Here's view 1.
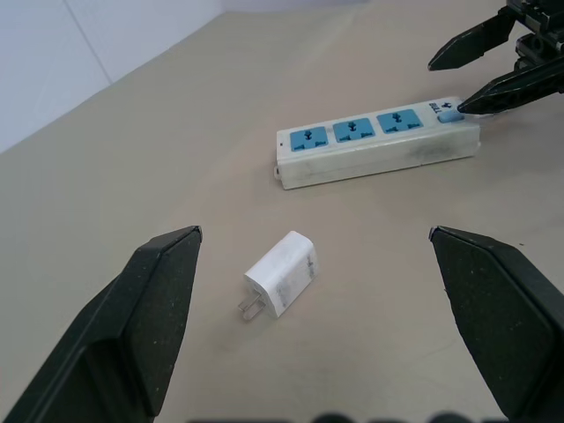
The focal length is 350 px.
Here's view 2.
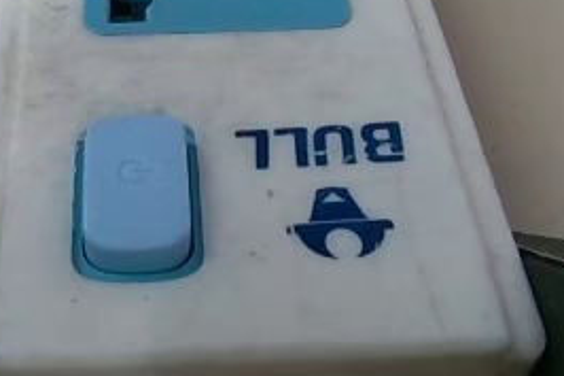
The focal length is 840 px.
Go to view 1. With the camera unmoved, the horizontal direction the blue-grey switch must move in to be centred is left.
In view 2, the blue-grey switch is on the left.
